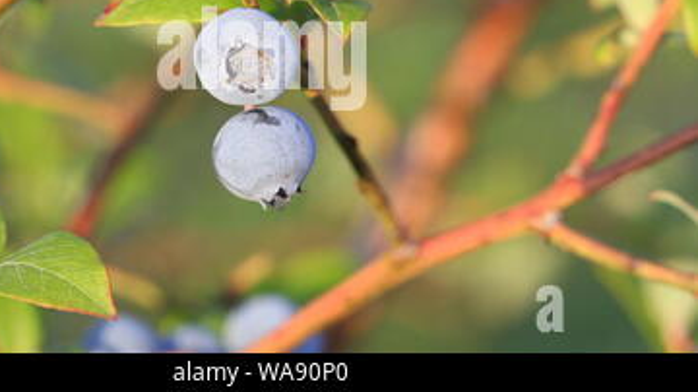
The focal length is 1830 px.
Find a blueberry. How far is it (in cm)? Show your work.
Location: (247, 57)
Edges: (196, 49), (299, 66)
Span in the image = √((299 - 196)² + (66 - 49)²) = 104 px
Actual span ≈ 1.4 cm
Distance from the camera = focal length · actual span / span in the image = 1830 · 1.4 / 104 = 24.6 cm
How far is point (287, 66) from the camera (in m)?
0.242
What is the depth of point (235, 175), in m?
0.257
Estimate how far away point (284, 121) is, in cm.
25.3
